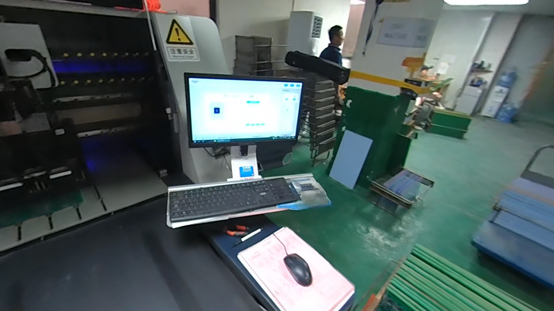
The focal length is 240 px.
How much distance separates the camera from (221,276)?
0.788 metres

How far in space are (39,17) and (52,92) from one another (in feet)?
2.722

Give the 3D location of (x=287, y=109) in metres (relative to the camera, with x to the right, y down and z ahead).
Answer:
(0.040, -0.186, 0.965)

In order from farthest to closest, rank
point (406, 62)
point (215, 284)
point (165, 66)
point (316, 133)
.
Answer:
1. point (316, 133)
2. point (406, 62)
3. point (165, 66)
4. point (215, 284)

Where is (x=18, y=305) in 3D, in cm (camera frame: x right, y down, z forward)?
(-67.8, 39.4, 63.1)

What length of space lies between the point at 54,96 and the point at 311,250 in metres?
1.217

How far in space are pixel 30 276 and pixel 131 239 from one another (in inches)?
10.15

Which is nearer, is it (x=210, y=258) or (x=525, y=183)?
(x=210, y=258)

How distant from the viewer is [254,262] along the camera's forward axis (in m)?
0.772

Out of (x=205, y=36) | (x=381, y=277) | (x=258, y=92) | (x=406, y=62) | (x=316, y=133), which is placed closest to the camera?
(x=258, y=92)

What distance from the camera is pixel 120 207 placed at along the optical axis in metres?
0.952

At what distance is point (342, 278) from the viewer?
0.743 meters

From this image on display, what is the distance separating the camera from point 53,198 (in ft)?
3.161

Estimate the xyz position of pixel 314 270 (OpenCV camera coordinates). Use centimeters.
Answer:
(12.0, 36.8, 76.7)

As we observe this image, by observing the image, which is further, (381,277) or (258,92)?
(381,277)

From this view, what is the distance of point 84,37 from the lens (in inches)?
61.99

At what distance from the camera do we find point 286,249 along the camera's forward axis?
83.1 cm

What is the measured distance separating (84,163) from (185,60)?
63.7 centimetres

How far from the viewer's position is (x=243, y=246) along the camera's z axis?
83.3cm

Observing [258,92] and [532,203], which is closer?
[258,92]

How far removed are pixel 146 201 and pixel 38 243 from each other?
1.080 feet

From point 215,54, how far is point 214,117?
48.0 centimetres

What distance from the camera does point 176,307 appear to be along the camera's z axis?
2.245ft
